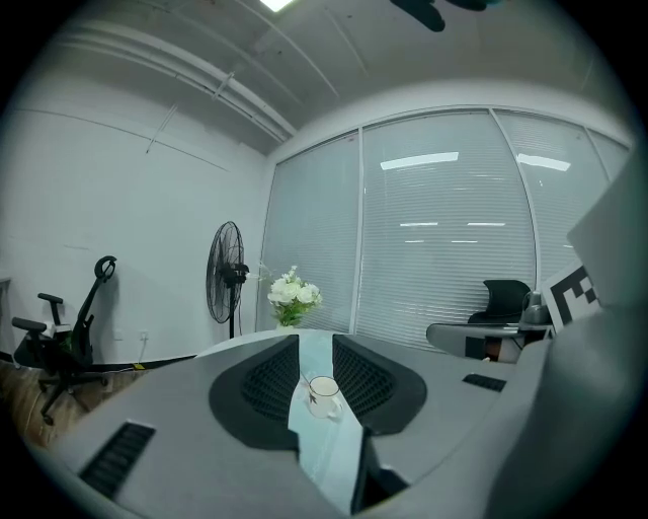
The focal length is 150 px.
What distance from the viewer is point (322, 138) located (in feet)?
4.296

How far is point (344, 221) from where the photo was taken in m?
1.102

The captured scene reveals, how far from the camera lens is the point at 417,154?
837 mm

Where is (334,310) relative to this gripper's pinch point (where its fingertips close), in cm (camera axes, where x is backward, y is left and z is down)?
(-95.4, -7.5, 31.6)

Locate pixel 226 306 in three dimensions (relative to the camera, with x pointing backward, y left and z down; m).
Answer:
(-1.185, 0.853, 0.417)

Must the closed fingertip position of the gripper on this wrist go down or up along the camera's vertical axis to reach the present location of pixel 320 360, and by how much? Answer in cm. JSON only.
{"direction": "down", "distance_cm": 38.6}

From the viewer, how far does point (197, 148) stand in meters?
1.135

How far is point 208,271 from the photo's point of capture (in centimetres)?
123.5

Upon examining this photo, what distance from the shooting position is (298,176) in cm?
145.3

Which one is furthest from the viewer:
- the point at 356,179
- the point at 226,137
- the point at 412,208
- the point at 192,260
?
the point at 226,137

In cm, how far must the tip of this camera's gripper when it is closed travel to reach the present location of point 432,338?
12.6

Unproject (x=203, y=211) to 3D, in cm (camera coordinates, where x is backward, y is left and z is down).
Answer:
(-127.0, 121.0, -48.5)

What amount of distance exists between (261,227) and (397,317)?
1.576m

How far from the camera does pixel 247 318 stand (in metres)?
1.507

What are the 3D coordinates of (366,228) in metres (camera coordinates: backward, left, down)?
(-1.009, -0.293, -0.211)

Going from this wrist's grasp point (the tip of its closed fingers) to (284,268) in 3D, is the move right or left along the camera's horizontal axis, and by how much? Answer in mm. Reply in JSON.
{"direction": "left", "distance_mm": 373}

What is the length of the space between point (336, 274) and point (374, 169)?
0.829 metres

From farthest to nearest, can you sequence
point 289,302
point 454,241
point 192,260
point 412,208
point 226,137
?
1. point 226,137
2. point 192,260
3. point 412,208
4. point 454,241
5. point 289,302

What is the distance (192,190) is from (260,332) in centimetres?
150.1

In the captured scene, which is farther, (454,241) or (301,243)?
(301,243)

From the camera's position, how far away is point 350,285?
1.020 meters

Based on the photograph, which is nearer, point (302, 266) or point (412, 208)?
point (412, 208)

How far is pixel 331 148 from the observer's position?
4.147ft

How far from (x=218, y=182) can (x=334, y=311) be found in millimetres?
1755

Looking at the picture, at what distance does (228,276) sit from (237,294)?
227mm

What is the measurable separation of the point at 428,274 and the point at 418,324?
299 mm

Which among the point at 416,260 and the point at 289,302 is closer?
the point at 289,302
